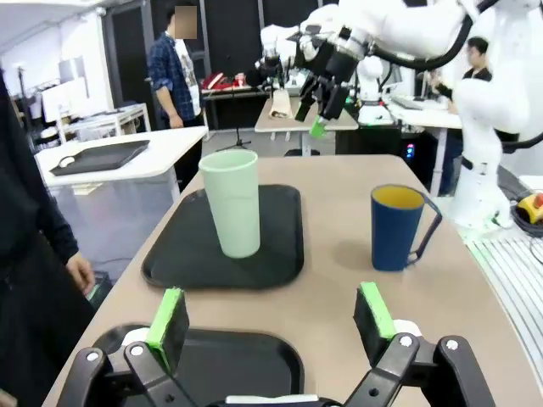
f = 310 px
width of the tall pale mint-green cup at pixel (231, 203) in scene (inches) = 3.0
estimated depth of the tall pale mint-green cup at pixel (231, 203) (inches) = 17.4
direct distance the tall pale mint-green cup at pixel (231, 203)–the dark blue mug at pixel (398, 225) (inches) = 9.4
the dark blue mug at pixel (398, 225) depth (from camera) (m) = 0.393
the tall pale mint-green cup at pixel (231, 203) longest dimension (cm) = 17.5
